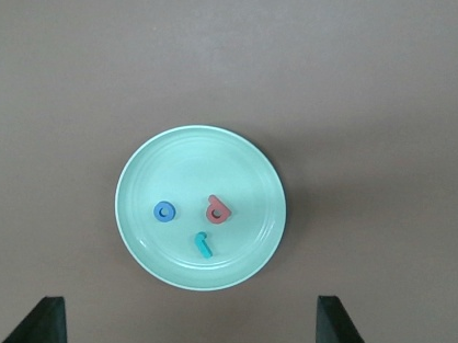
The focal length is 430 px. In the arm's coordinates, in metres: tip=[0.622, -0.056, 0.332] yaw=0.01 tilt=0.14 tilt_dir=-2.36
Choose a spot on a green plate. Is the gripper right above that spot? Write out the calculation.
Green plate: pixel (184, 160)
Going straight down, the gripper lands at: (238, 146)
Error right in the picture ≈ -0.064 m
Error up in the picture ≈ -0.017 m
Picture right, in the arm's axes = (cos(yaw), sin(yaw)) = (cos(0.01), sin(0.01)) = (1.000, 0.010)
Picture up, in the arm's axes = (-sin(yaw), cos(yaw)) = (-0.010, 1.000)
Move = error right * picture right + error up * picture up = -0.064 * (1.000, 0.010) + (-0.017) * (-0.010, 1.000) = (-0.064, -0.018) m
Goal = tip + move = (0.622, -0.056) + (-0.064, -0.018) = (0.558, -0.074) m
Distance to move = sqrt((-0.064)^2 + (-0.018)^2) = 0.066 m
Lined up (within 0.02 m)? 0.066 >= 0.02, so no
